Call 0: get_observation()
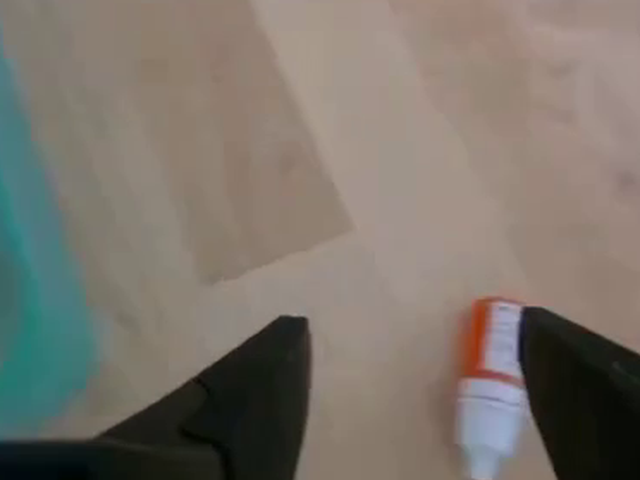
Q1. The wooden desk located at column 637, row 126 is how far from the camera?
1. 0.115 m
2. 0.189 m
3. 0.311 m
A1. 2. 0.189 m

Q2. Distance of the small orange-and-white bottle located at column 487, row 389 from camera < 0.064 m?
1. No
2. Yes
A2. 1. No

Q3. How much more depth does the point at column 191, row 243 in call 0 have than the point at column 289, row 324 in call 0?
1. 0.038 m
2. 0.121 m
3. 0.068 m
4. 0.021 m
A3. 3. 0.068 m

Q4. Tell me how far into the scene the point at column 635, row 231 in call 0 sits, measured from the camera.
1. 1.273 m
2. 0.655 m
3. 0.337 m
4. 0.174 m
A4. 4. 0.174 m

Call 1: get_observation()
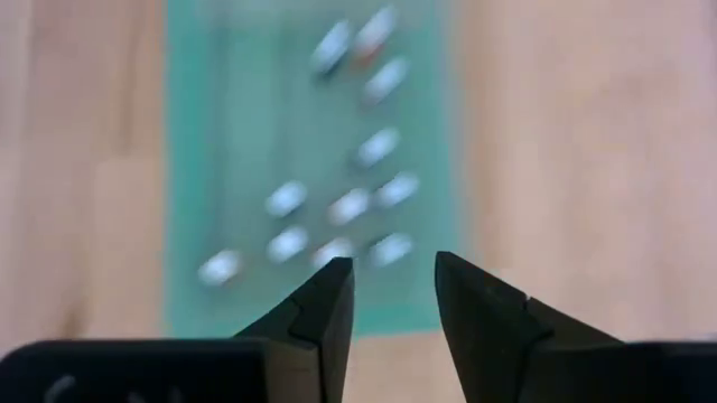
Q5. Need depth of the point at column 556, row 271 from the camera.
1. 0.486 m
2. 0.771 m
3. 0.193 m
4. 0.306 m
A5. 4. 0.306 m

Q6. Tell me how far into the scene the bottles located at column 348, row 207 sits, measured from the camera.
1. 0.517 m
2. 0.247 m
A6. 2. 0.247 m

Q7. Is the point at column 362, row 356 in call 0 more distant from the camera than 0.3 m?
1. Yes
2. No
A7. 2. No

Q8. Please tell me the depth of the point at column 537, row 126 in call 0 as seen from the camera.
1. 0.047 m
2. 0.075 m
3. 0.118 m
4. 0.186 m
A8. 4. 0.186 m

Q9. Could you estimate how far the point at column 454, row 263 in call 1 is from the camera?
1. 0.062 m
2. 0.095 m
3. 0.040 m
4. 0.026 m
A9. 2. 0.095 m

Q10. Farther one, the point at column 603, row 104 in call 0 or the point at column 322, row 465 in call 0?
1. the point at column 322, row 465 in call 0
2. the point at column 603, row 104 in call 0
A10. 2. the point at column 603, row 104 in call 0

